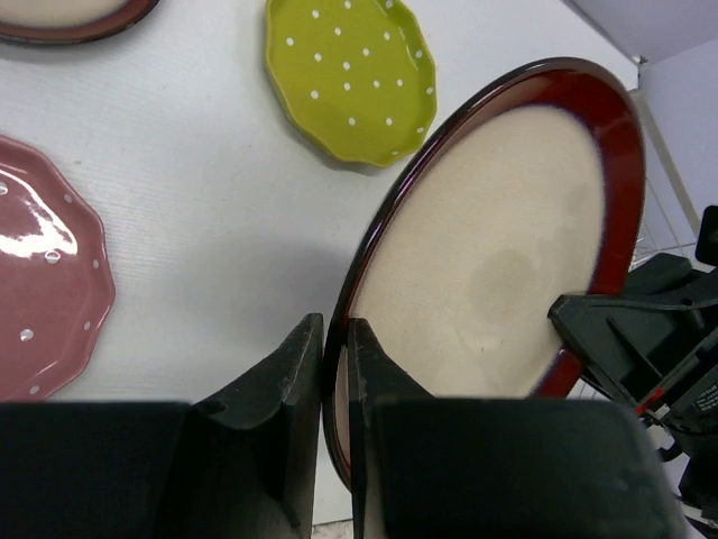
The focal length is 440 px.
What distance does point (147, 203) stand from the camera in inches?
12.72

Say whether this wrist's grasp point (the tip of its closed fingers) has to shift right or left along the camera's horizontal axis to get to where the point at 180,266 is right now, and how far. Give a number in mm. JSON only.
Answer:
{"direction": "left", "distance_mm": 128}

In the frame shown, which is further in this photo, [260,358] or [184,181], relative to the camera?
[260,358]

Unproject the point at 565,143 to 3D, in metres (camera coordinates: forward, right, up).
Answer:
(0.193, 0.094, 0.059)

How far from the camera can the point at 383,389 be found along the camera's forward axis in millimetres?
85

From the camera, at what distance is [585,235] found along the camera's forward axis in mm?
229

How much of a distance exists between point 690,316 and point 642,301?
0.03m

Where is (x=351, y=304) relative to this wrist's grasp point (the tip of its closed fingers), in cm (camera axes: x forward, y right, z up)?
(-1.6, 0.5, 0.8)

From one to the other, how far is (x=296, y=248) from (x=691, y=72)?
83.0cm

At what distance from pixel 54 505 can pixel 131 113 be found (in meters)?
0.35

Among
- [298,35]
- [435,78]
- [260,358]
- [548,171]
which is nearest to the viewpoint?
[548,171]

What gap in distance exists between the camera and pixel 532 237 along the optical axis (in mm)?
206

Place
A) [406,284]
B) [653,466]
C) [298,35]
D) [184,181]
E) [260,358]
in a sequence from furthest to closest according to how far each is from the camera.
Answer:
[298,35] > [260,358] > [184,181] > [406,284] > [653,466]

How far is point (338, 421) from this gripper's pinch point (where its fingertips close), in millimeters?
31

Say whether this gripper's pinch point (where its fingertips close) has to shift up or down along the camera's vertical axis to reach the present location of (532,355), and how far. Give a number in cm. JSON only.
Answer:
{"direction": "down", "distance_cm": 2.7}

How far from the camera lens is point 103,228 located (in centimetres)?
29.5

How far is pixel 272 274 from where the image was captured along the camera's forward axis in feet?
1.23

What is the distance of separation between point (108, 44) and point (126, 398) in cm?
25.5

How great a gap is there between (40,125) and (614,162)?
1.139 feet

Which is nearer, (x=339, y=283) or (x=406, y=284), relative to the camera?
(x=406, y=284)

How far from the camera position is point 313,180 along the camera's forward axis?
40.2 cm

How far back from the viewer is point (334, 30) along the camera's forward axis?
0.41m

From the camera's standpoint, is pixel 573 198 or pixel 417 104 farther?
pixel 417 104

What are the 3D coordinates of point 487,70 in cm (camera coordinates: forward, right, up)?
(54.9, 16.8, 26.0)

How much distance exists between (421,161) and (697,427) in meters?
0.26

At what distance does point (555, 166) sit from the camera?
0.20 metres

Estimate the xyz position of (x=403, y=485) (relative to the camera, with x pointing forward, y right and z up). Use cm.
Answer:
(3.4, 0.4, -1.6)
